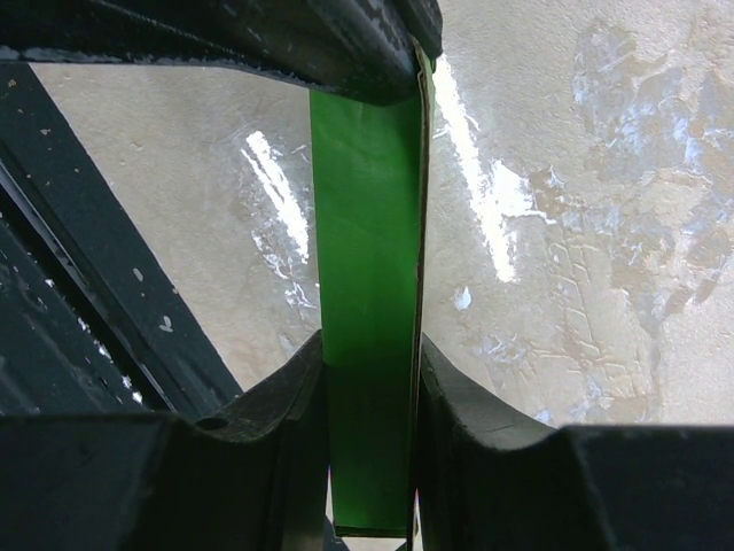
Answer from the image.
Taking pixel (410, 76) as the reference, how far behind it is pixel (335, 278) in depth (millimetres)? Number only.
27
How far from the camera would you say pixel (462, 55) is (millimetres)? Number only.
157
What's the distance from my viewpoint to pixel (676, 80) (millimetres)? Number only.
162
Tell me the distance from the camera to pixel (588, 126). Measure in millimetres. Number only.
168
Pixel (254, 290): more than 300 mm from the lens or not? Answer yes or no.
no
Could you estimate how far pixel (703, 56) is from the camera (millimetres)? Number only.
160
Please estimate how far pixel (410, 76) lies from pixel (588, 126). Measure in millimetres. Number only.
122
In the actual world, pixel (703, 56) is how far from pixel (335, 278) (millimetres)? Number only.
161
